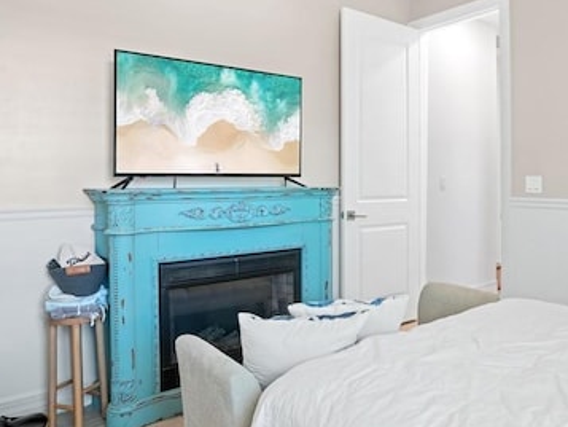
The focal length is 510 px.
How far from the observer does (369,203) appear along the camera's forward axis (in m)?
3.78

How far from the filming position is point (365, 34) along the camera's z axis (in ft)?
12.1

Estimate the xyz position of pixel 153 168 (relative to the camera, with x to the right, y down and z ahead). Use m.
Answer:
(-0.69, -0.26, 2.95)

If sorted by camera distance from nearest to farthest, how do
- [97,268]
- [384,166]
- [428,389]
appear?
[428,389] < [97,268] < [384,166]

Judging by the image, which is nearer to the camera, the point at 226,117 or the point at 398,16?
the point at 226,117

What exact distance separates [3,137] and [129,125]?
0.55 meters

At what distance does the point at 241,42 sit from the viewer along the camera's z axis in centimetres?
331

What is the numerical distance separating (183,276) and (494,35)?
4.05 m

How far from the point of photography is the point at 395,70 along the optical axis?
12.7ft

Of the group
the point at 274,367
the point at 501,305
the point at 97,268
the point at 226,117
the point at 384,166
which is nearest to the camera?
the point at 274,367

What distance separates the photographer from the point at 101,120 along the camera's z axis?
2.89m

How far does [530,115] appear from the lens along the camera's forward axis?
3174 millimetres

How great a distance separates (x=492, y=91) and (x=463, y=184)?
1.07 metres

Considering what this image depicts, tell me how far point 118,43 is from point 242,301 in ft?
5.31

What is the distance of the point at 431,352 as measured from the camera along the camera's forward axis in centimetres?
157

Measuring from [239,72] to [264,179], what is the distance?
2.29 feet

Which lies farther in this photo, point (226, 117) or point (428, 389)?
point (226, 117)

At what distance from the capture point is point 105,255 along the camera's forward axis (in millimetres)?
2777

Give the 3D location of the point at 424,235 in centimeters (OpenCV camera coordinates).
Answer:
(116, 18, 408)

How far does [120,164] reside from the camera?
286 cm

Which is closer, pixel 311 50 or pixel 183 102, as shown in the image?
pixel 183 102

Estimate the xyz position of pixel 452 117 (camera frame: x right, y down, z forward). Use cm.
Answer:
(162, -93, 466)

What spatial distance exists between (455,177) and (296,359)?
3606 mm
